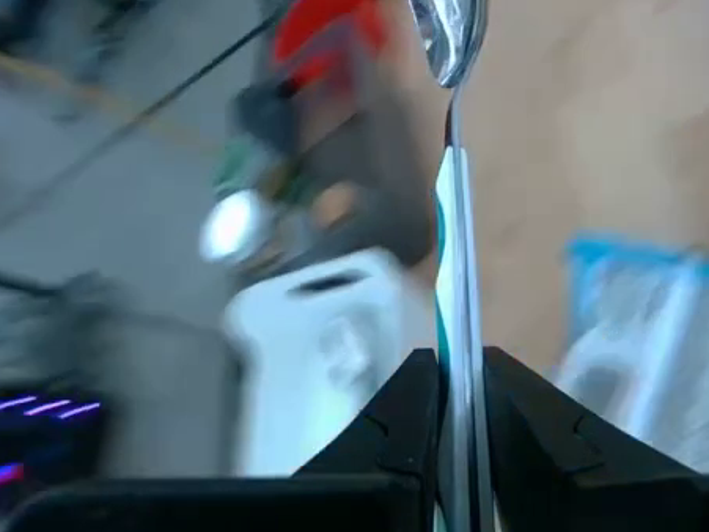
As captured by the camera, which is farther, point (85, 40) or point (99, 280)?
point (85, 40)

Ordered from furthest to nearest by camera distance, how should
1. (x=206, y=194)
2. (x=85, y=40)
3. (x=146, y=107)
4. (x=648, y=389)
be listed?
(x=85, y=40) > (x=146, y=107) > (x=206, y=194) > (x=648, y=389)

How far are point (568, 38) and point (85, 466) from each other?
7.774ft

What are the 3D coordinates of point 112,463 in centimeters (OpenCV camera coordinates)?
(-99.7, 82.0, 218.9)

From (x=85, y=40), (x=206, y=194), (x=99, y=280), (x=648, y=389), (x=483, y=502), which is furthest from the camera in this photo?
(x=85, y=40)

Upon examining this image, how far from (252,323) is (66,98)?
4.780 metres

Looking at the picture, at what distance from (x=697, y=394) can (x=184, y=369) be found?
2082 mm

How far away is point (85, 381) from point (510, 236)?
8.863 feet

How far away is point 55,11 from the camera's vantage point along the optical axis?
4.410m

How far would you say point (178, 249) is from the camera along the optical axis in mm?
2448

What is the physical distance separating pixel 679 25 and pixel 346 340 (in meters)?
0.291

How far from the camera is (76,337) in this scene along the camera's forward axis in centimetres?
270.5

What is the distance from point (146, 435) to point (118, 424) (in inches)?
9.52

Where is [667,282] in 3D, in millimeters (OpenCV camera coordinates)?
(139, 7, 213)

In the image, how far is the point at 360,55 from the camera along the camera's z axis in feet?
1.212

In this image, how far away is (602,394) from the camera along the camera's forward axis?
0.218 meters

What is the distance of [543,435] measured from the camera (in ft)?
0.212

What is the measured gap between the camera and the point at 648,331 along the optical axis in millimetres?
211

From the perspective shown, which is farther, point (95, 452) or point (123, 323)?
point (123, 323)

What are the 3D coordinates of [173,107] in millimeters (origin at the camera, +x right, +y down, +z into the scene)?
(-1022, -902, 3030)

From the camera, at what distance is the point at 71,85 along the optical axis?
4.248 meters

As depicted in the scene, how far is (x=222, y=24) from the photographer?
298.6 centimetres

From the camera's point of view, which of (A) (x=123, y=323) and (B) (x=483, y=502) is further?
(A) (x=123, y=323)
